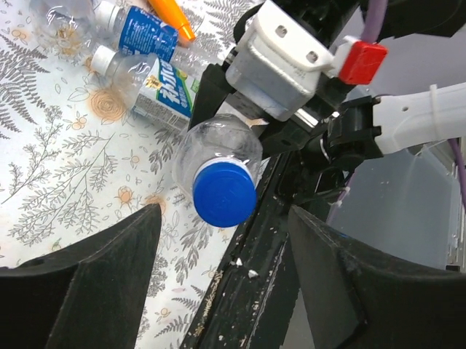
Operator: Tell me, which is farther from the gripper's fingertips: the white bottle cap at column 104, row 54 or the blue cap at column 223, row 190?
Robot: the white bottle cap
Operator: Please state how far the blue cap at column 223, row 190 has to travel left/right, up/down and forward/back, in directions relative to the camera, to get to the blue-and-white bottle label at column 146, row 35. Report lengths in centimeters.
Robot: 9.6 cm left / 17.6 cm up / 21.2 cm forward
